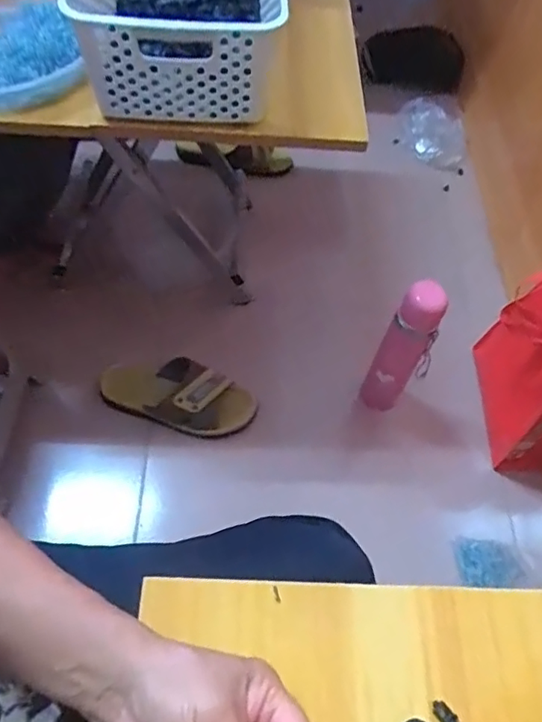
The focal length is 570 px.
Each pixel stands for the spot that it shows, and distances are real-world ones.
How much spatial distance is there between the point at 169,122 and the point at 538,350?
24.23 inches

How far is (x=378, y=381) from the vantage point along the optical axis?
0.953 meters

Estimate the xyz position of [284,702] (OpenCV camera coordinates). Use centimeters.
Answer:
(0.7, 18.3, 30.3)

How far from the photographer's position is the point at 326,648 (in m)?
0.357

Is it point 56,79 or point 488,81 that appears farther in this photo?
point 488,81

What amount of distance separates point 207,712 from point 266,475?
0.679 m

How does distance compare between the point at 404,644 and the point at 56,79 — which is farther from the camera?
the point at 56,79

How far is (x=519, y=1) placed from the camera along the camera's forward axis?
1.145m

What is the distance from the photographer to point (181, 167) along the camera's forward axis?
1.272 meters

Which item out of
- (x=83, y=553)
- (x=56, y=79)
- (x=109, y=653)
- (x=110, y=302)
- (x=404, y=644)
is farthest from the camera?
(x=110, y=302)

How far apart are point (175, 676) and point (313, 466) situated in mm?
678

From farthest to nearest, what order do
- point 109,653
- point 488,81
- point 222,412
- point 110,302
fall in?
point 488,81 > point 110,302 > point 222,412 > point 109,653

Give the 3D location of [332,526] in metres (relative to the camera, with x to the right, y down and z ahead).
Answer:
(0.057, 0.152, 0.526)

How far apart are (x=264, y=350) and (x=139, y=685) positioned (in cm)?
115.0

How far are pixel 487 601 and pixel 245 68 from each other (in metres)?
0.490

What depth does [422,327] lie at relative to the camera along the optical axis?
825mm

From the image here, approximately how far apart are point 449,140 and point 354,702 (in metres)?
1.253

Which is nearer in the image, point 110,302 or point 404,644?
point 404,644

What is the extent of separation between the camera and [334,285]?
1.406 m

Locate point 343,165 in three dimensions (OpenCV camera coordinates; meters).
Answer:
(0.167, -0.453, 1.339)

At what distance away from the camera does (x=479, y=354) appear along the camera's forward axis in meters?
1.061

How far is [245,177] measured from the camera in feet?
4.024

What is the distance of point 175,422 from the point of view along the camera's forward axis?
0.964 meters
